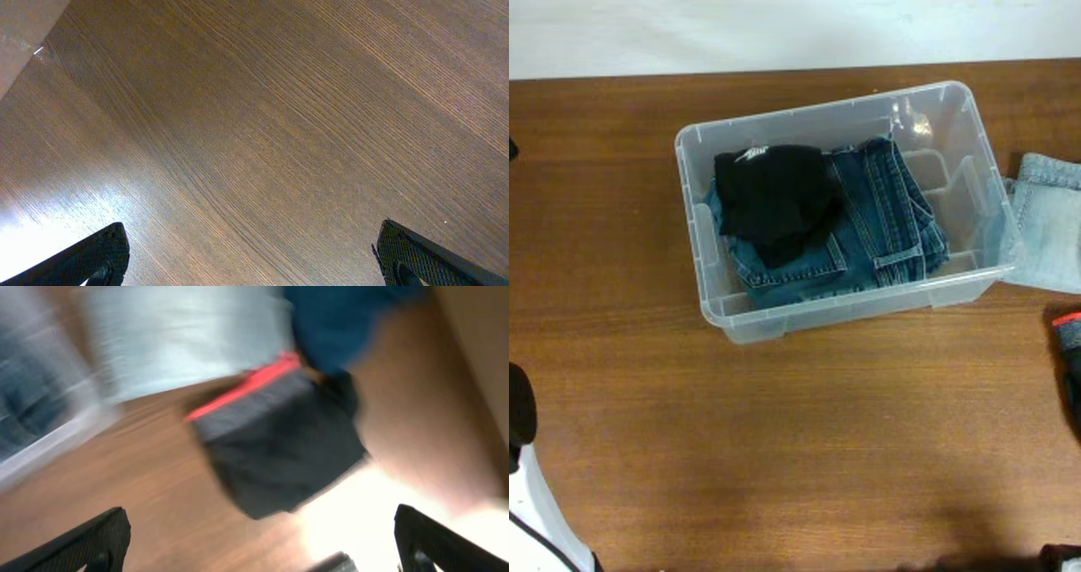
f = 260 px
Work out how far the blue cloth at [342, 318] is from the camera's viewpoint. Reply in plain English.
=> Roughly 395 millimeters.
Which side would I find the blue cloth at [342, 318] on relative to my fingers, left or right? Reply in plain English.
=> Right, no doubt.
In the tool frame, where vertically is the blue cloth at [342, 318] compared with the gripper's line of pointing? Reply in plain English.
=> Looks like 61 millimeters up.
